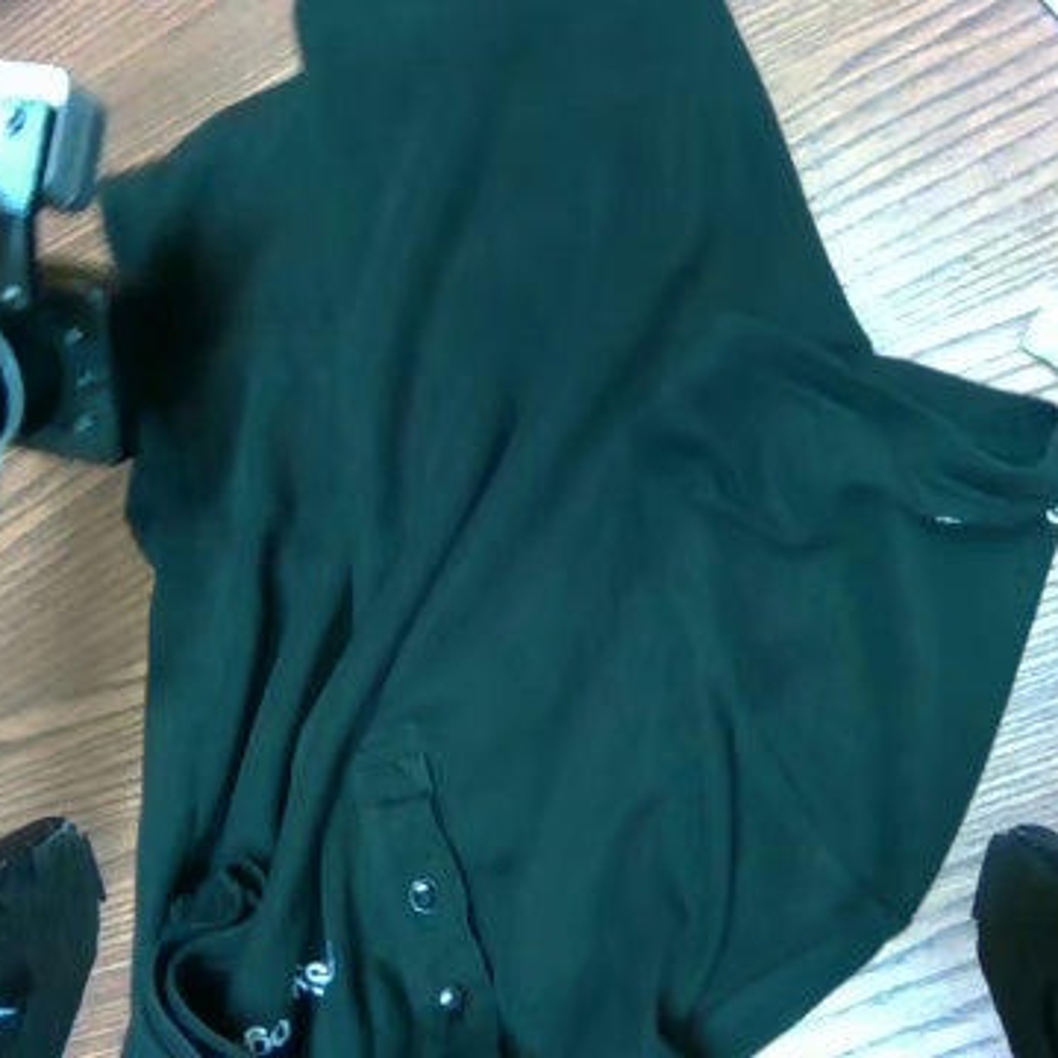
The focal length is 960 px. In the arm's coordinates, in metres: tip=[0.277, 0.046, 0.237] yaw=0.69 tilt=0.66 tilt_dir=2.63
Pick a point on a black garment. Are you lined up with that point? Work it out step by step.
Black garment: pixel (598, 548)
Where the gripper would land if lowered straight down: (728, 756)
Offset right in the picture ≈ -0.045 m
Offset up in the picture ≈ 0.072 m
Picture right, in the arm's axes = (cos(yaw), sin(yaw)) = (cos(0.69), sin(0.69)) = (0.771, 0.637)
Picture up, in the arm's axes = (-sin(yaw), cos(yaw)) = (-0.637, 0.771)
Move = offset right * picture right + offset up * picture up = -0.045 * (0.771, 0.637) + 0.072 * (-0.637, 0.771) = (-0.081, 0.027) m
Target = tip + move = (0.277, 0.046) + (-0.081, 0.027) = (0.196, 0.073) m
Length of the move = sqrt((-0.081)^2 + 0.027^2) = 0.085 m
Lined up (within 0.02 m)? 0.085 >= 0.02, so no
